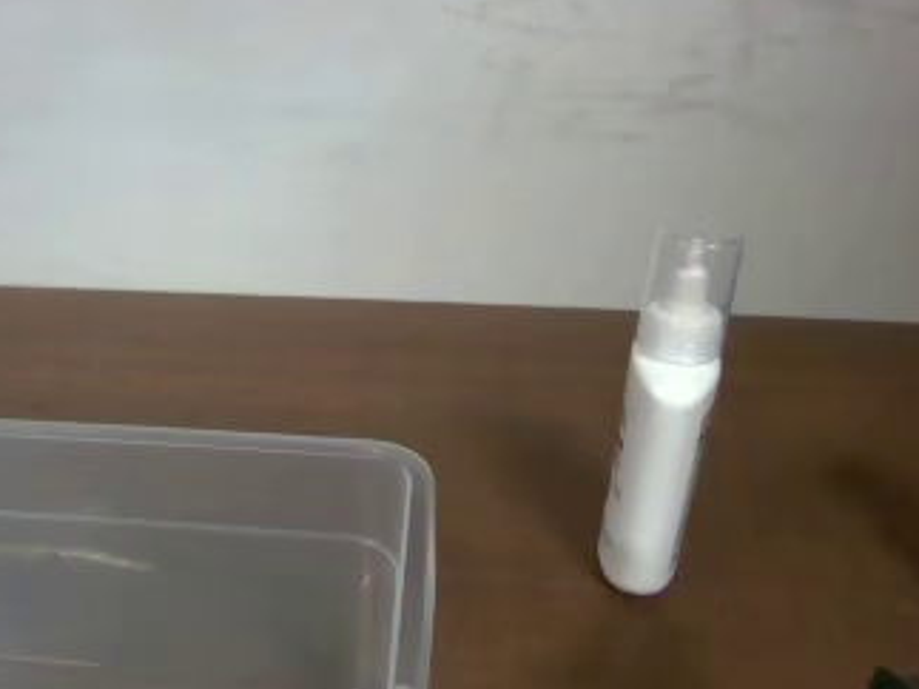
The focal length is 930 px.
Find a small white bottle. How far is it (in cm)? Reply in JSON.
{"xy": [675, 363], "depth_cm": 31.9}
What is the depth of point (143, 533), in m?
0.294
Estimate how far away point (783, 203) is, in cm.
56.5
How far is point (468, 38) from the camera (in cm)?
54.1
